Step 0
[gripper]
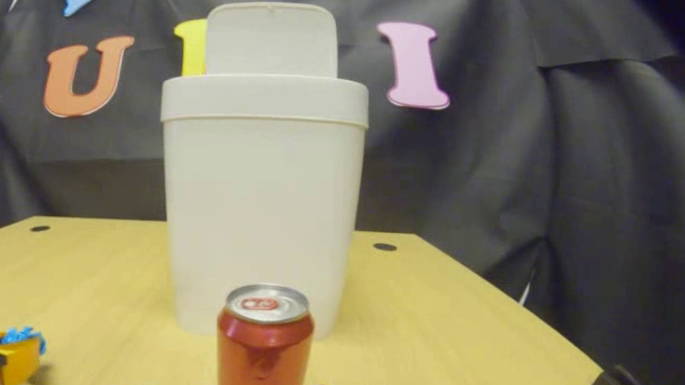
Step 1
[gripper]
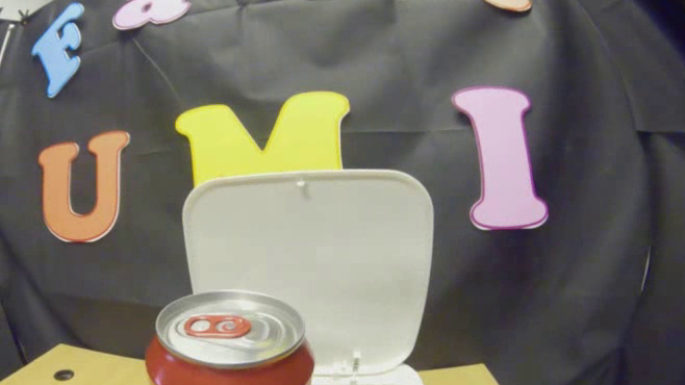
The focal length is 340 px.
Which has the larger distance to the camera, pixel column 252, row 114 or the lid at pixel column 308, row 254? pixel column 252, row 114
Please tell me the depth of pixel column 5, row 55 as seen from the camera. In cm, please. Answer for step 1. ~61.8 cm
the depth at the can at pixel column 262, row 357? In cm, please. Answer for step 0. ~17.1 cm
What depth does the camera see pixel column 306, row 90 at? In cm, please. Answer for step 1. ~64.0 cm
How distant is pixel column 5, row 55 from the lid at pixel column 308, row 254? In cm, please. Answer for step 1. ~131.3 cm
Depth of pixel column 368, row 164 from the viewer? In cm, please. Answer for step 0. ~85.9 cm
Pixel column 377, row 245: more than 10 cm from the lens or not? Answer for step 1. yes
